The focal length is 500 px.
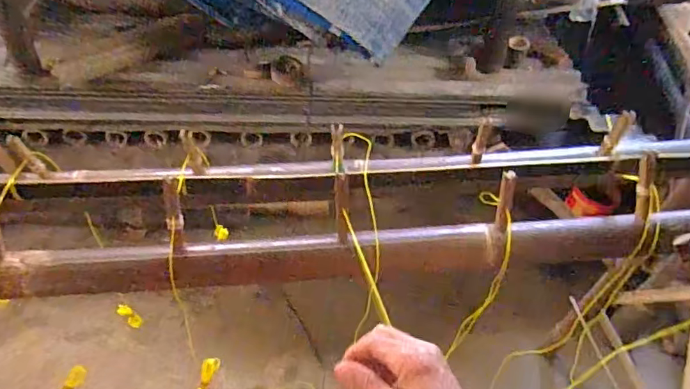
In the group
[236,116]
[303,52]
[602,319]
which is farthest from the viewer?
[236,116]

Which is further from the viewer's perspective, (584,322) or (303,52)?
(303,52)

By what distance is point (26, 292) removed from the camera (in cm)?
53.2

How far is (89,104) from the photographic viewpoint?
1.55 meters

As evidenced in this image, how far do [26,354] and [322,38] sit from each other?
1.19 meters

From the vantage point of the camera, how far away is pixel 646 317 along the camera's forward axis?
125.8 centimetres

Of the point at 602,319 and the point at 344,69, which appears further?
the point at 344,69

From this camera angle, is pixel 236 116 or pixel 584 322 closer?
pixel 584 322

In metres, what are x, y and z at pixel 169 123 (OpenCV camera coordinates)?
(-0.561, -0.227, 1.579)

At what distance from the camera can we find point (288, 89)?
1467 mm

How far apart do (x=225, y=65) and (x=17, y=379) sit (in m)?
1.05

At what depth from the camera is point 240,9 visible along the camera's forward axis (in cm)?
133.9

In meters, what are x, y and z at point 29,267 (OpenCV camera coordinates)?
(-0.334, 0.077, 0.521)

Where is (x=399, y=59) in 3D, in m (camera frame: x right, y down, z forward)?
(0.162, -0.404, 1.482)

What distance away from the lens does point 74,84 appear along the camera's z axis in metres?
1.51

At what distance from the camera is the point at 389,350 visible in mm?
363

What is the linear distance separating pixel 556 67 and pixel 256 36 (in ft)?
2.92

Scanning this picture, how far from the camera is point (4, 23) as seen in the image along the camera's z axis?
1.40 metres

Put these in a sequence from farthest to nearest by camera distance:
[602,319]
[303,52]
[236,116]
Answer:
[236,116] > [303,52] > [602,319]

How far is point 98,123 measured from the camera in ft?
5.20

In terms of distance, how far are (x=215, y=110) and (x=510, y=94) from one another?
2.954 ft

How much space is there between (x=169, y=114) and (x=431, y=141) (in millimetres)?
834

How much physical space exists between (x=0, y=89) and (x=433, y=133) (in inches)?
52.57
